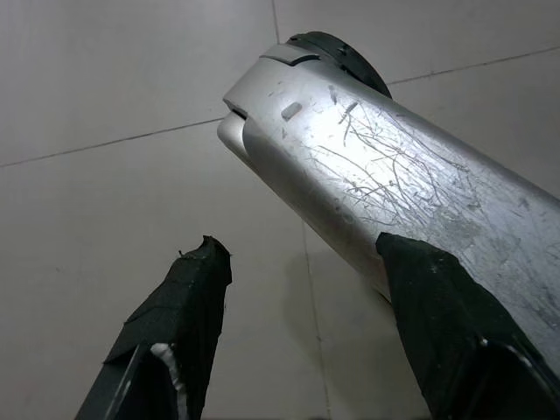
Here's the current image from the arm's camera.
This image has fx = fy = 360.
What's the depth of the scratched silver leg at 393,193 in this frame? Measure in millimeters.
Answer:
125 millimeters.
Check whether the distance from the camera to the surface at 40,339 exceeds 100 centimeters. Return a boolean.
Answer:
False
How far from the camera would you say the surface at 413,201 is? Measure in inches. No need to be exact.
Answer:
5 inches.
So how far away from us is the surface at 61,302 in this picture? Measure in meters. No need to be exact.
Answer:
0.47 meters.
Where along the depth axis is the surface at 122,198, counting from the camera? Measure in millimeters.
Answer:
483 millimeters.
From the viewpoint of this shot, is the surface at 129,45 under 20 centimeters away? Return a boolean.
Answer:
False
